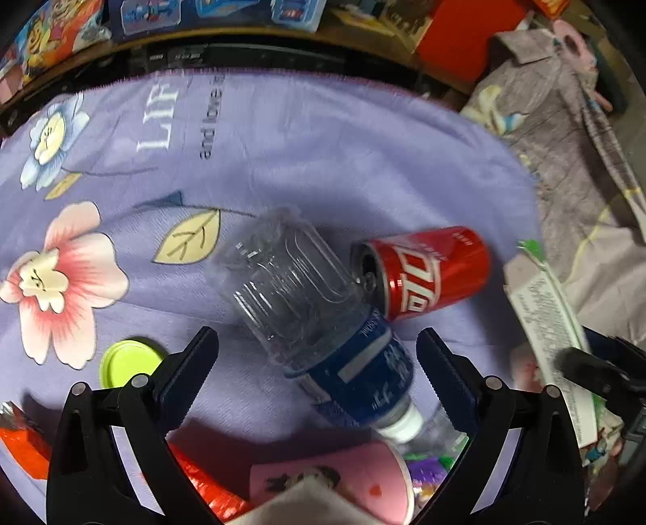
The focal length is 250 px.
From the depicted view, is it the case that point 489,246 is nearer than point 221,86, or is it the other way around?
point 221,86

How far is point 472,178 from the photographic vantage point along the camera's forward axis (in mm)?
233

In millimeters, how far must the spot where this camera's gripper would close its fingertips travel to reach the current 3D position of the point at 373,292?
41

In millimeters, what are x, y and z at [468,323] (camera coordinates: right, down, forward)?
(143, 57, 195)

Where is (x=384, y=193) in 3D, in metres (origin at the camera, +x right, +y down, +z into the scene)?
(0.060, -0.061, 0.206)

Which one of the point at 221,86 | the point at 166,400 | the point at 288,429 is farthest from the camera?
the point at 221,86

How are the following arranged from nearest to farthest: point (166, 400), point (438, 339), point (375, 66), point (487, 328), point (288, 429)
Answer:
1. point (166, 400)
2. point (438, 339)
3. point (288, 429)
4. point (487, 328)
5. point (375, 66)

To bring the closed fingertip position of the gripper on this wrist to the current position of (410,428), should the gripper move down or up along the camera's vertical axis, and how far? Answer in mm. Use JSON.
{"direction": "down", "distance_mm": 68}

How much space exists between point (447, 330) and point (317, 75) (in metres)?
0.266

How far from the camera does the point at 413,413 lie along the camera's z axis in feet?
0.397

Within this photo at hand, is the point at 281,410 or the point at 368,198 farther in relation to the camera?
the point at 368,198

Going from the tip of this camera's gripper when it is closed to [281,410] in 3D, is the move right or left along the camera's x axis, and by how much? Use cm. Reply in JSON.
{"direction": "left", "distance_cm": 2.3}

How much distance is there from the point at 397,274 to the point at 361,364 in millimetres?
54

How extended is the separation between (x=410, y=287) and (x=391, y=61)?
0.482m

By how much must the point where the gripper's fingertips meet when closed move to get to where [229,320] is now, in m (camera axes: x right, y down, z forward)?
(-0.056, 0.003, 0.022)

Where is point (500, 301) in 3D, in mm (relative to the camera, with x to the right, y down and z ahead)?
(194, 40, 206)

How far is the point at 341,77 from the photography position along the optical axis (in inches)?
7.69

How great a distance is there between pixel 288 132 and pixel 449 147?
17.9 cm

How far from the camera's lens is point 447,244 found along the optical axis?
149 millimetres

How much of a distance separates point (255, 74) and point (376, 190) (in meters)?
0.159

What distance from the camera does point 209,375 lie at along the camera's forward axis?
0.455ft

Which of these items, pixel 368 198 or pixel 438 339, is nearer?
pixel 438 339

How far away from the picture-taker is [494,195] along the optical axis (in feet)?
0.769

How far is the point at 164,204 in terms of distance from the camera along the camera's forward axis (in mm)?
140

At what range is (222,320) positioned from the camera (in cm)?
15.1

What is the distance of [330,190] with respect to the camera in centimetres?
19.2

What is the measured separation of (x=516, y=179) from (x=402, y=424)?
31.8cm
